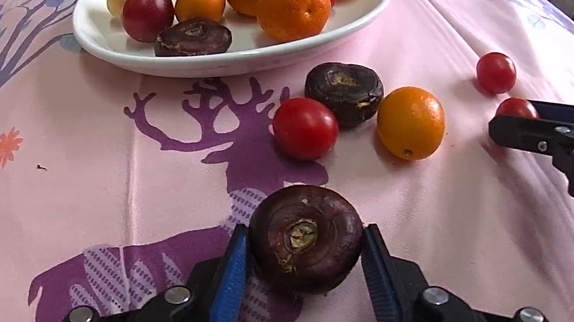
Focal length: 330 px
### Which way, rightward or leftward in the camera's view, must the dark purple-brown fruit near (305, 231) be slid to knock into the orange near (412, 125)?
rightward

### For a person standing where the camera is and facing the same way, which hand, left or right, is farther from the orange near (412, 125)?
left

### Viewing this photo on a small screen that starts at the top and scrolls down, which of the orange near (412, 125) or the dark purple-brown fruit near (305, 231) comes into view first?
the orange

